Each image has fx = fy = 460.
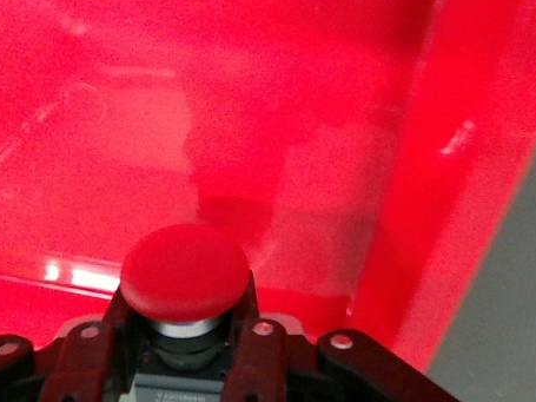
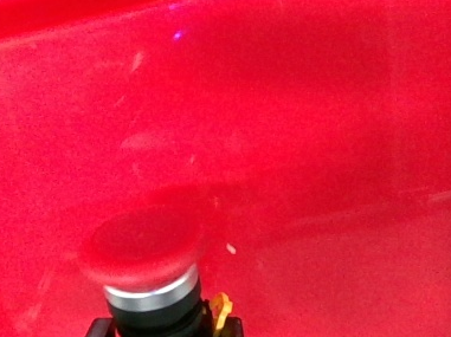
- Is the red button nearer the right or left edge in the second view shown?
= left
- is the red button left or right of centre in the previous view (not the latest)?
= left
